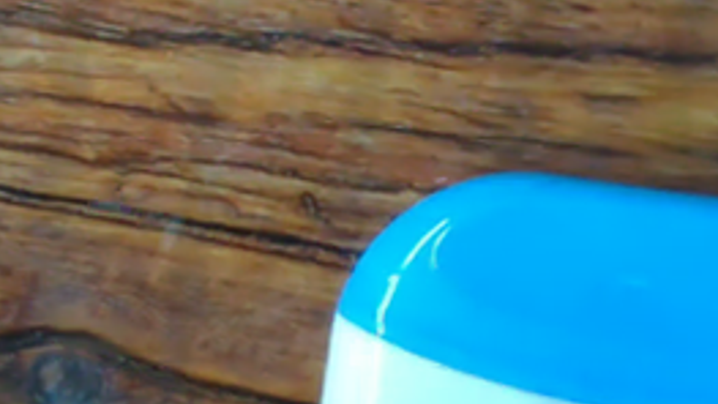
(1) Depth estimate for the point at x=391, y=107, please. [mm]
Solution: Somewhere near 327 millimeters.
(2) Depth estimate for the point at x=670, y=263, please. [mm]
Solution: Somewhere near 308 millimeters.
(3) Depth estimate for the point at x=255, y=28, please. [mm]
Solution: Somewhere near 323 millimeters.
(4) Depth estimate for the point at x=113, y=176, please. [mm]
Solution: Somewhere near 325 millimeters.
